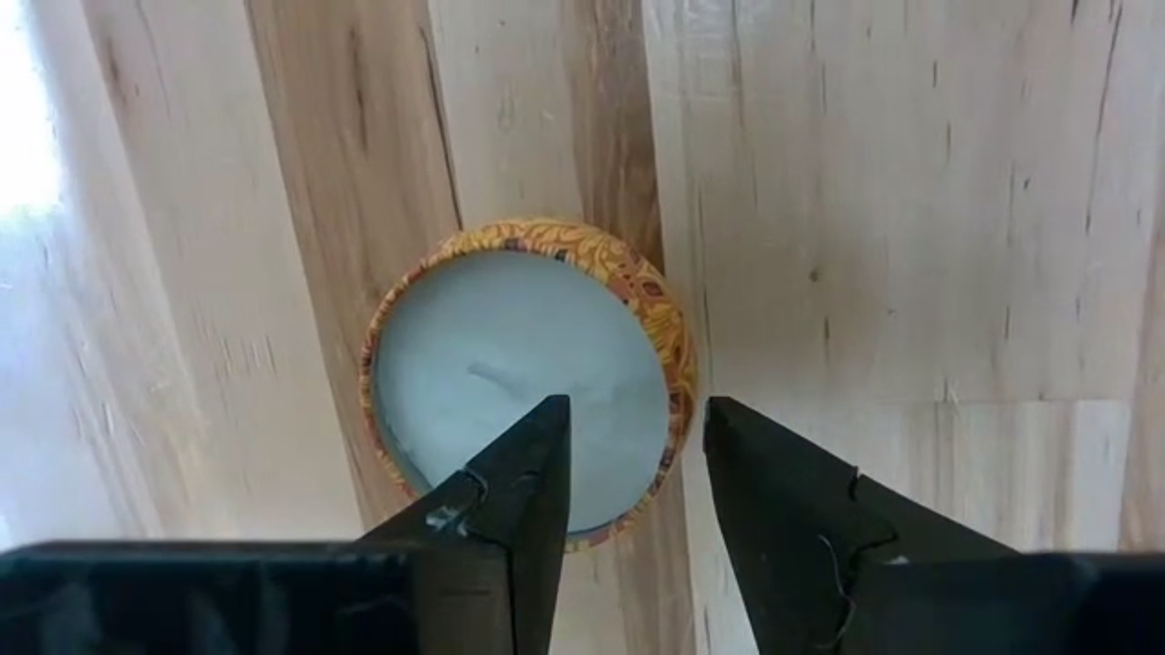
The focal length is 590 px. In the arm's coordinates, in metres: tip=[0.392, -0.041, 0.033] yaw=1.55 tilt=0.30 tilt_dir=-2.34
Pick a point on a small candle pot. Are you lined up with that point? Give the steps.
Small candle pot: pixel (530, 372)
Going straight down, the gripper lands at: (640, 434)
Offset right in the picture: about -0.019 m
Offset up in the picture: about 0.013 m
Picture right, in the arm's axes = (cos(yaw), sin(yaw)) = (cos(1.55), sin(1.55)) = (0.021, 1.000)
Picture up, in the arm's axes = (-sin(yaw), cos(yaw)) = (-1.000, 0.021)
Move = offset right * picture right + offset up * picture up = -0.019 * (0.021, 1.000) + 0.013 * (-1.000, 0.021) = (-0.013, -0.019) m
Goal = tip + move = (0.392, -0.041) + (-0.013, -0.019) = (0.379, -0.060) m
Distance to move = sqrt((-0.013)^2 + (-0.019)^2) = 0.023 m
Lined up (within 0.02 m)? 0.023 >= 0.02, so no
